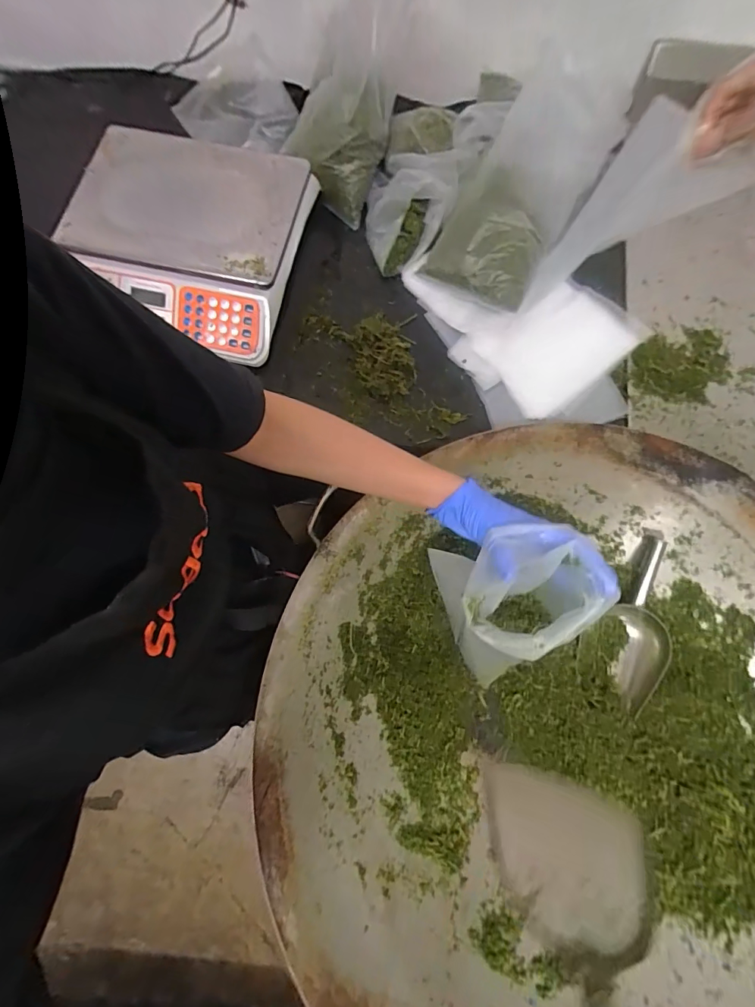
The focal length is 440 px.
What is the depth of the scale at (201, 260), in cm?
64.7
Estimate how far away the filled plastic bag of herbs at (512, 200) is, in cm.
66.9
